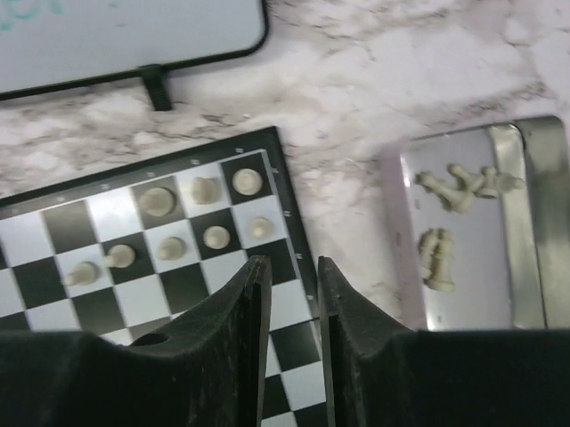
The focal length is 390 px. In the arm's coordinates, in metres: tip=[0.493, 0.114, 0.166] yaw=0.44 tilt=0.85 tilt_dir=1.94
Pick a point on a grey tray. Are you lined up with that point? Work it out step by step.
Grey tray: at (541, 222)
Spot straight below the gripper: (287, 237)
Error right in the image ≈ 0.196 m
Error up in the image ≈ 0.007 m
Image right, in the arm's axes = (cos(yaw), sin(yaw)) = (cos(0.44), sin(0.44)) = (0.905, 0.426)
Image up, in the arm's axes = (-sin(yaw), cos(yaw)) = (-0.426, 0.905)
Move = error right × image right + error up × image up = 0.196 × (0.905, 0.426) + 0.007 × (-0.426, 0.905) = (0.174, 0.090) m
Goal = tip + move = (0.493, 0.114) + (0.174, 0.090) = (0.667, 0.204) m
Distance to move = √(0.174² + 0.090²) = 0.196 m
Lined up (within 0.02 m)? 0.196 ≥ 0.02, so no
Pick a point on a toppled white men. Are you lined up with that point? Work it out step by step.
Toppled white men: at (460, 203)
Spot straight below the gripper: (287, 237)
Error right in the image ≈ 0.127 m
Error up in the image ≈ 0.023 m
Image right, in the arm's axes = (cos(yaw), sin(yaw)) = (cos(0.44), sin(0.44)) = (0.905, 0.426)
Image up, in the arm's axes = (-sin(yaw), cos(yaw)) = (-0.426, 0.905)
Move = error right × image right + error up × image up = 0.127 × (0.905, 0.426) + 0.023 × (-0.426, 0.905) = (0.105, 0.075) m
Goal = tip + move = (0.493, 0.114) + (0.105, 0.075) = (0.598, 0.189) m
Distance to move = √(0.105² + 0.075²) = 0.129 m
Lined up (within 0.02 m)? 0.129 ≥ 0.02, so no
